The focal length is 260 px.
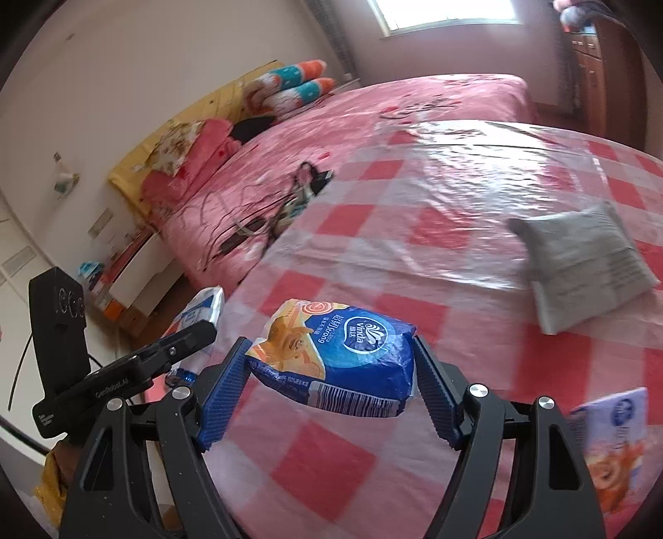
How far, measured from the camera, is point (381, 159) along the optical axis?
13.99 inches

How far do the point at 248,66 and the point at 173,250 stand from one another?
1971mm

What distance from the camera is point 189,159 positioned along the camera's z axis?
1257mm

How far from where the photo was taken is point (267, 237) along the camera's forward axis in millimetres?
540

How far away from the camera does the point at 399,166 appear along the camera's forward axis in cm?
32.3

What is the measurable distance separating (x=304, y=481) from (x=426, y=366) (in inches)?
4.59

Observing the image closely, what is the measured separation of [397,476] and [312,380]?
0.291 ft

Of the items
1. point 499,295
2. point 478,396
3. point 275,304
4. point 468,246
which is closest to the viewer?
point 478,396

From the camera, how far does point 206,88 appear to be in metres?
1.567

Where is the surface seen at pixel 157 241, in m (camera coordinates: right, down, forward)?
(-1.123, -0.207, 1.336)

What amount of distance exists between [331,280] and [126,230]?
2.076 m

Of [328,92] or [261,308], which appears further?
[328,92]

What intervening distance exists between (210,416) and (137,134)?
2.259 m

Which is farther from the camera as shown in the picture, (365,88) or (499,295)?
(365,88)

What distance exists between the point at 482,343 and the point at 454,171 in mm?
219

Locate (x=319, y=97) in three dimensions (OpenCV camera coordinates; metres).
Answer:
(-0.125, -1.488, 1.776)

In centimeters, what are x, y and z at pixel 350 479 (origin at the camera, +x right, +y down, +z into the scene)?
(1.0, 12.3, 11.7)

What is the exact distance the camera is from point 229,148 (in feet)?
4.860

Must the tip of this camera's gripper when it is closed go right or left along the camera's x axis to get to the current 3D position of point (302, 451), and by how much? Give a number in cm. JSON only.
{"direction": "left", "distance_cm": 2.2}

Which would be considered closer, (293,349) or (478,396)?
(478,396)

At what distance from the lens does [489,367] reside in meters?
0.127

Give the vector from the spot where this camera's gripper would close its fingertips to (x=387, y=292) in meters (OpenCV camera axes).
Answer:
(0.041, -0.023, 0.070)

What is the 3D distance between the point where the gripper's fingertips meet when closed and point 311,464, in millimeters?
88

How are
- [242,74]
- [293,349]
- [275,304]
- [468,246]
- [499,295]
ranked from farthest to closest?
[242,74]
[275,304]
[468,246]
[499,295]
[293,349]

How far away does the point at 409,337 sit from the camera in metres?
0.107

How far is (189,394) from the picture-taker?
66 mm

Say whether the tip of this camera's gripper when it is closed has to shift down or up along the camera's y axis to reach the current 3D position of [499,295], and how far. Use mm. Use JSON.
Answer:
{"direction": "up", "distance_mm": 21}
